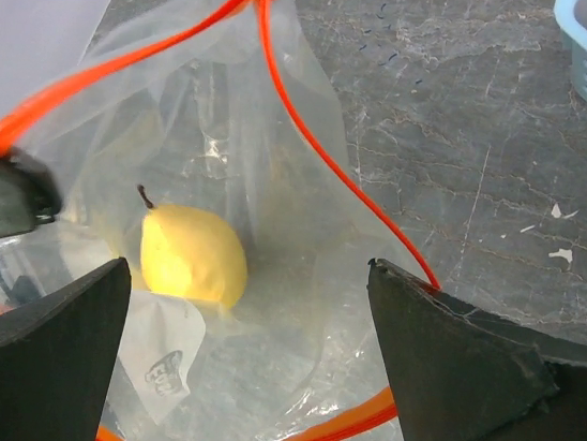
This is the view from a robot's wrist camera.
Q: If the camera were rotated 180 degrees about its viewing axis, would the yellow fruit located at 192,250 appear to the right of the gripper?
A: yes
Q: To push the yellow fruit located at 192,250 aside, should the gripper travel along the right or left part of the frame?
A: left
